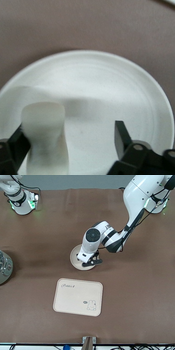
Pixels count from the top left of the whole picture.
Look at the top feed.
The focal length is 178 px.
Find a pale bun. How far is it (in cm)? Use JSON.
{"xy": [44, 139], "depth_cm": 13.4}
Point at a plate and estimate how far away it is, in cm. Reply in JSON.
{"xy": [119, 88], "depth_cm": 19.2}
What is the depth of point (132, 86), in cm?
19.0
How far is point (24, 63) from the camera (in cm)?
18.3
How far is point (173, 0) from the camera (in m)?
0.179
